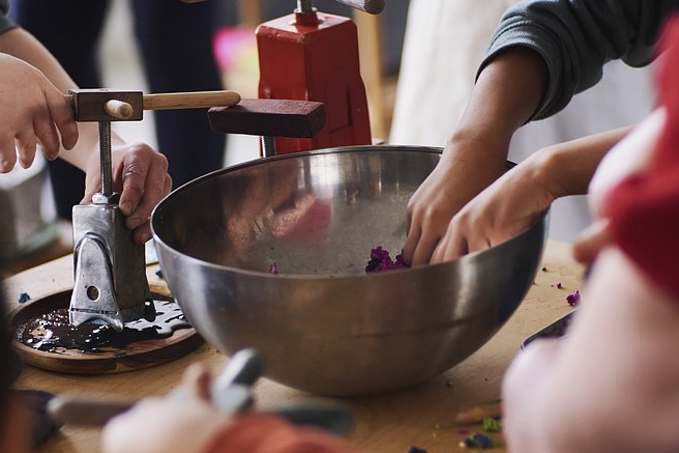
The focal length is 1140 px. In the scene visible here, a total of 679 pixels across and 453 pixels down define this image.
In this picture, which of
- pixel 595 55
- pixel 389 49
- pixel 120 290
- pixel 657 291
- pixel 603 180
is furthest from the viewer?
pixel 389 49

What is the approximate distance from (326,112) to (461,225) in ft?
1.25

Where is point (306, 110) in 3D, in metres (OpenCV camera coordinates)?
(-0.03, -0.12, 1.17)

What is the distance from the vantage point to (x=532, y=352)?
2.22 feet

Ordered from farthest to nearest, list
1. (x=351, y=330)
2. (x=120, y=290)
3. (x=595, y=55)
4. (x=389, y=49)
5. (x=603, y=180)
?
(x=389, y=49), (x=595, y=55), (x=120, y=290), (x=351, y=330), (x=603, y=180)

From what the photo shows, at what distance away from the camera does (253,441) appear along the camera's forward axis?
59 centimetres

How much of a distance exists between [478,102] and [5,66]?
0.48 m

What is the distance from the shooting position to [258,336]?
0.89 meters

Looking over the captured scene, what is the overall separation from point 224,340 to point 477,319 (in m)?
0.20

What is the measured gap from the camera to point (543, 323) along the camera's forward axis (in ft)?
3.68

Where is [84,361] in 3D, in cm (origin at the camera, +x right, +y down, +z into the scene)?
(-24, 13, 105)

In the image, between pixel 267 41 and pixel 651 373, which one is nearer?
pixel 651 373

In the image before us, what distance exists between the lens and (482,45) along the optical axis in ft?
7.52

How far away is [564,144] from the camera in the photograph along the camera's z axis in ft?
3.37

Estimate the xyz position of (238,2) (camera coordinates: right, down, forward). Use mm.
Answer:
(-364, -807, 4117)

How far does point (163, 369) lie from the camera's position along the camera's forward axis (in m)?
1.07

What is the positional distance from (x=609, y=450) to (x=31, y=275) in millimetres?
902

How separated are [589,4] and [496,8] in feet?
3.24

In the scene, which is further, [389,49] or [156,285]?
[389,49]

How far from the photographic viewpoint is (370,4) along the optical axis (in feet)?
4.02

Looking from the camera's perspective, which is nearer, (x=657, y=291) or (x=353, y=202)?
(x=657, y=291)

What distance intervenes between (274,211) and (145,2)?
140cm

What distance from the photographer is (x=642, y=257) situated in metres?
0.53
